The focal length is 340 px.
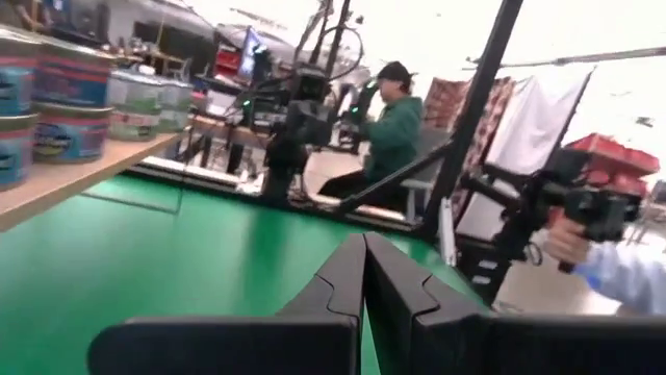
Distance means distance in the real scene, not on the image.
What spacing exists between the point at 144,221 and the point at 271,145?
0.894 feet

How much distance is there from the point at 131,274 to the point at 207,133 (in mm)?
1305

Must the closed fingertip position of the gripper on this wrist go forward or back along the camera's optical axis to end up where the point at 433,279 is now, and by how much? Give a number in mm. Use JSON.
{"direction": "back", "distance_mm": 38}

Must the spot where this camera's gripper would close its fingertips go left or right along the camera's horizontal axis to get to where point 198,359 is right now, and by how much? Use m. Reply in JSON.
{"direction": "left", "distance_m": 0.024}

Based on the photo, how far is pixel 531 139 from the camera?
2386 mm

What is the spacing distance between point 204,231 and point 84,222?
6.19 inches

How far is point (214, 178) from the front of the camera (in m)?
0.744

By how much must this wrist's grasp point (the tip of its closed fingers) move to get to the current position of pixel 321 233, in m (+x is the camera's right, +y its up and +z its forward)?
(-0.038, -0.064, 0.541)

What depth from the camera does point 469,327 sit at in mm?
40

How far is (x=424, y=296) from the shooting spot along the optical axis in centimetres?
6.4

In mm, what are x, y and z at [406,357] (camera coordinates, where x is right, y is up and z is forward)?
(13, -32, 63)

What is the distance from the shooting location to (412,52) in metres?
3.194

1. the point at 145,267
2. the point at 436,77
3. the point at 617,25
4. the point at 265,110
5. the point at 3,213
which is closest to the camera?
the point at 3,213

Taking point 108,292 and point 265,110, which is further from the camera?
point 265,110

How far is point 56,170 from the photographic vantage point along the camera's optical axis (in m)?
0.237

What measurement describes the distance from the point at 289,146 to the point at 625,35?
113.92 inches

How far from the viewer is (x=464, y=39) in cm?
315.5

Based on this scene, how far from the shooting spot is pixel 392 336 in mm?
71

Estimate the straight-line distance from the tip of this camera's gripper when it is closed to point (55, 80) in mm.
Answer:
254

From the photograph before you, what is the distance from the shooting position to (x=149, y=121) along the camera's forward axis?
380 mm

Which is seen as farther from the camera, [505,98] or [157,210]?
[505,98]

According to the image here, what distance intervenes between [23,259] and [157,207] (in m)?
0.213

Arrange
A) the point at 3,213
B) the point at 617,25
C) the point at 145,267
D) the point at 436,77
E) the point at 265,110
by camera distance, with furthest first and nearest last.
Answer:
1. the point at 436,77
2. the point at 617,25
3. the point at 265,110
4. the point at 145,267
5. the point at 3,213

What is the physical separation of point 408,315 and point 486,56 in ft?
2.489

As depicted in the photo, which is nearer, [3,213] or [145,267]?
[3,213]

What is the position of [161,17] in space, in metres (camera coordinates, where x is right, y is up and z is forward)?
(-1.460, 1.458, 2.803)

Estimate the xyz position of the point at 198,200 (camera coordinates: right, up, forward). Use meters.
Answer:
(-0.264, -0.018, 0.647)
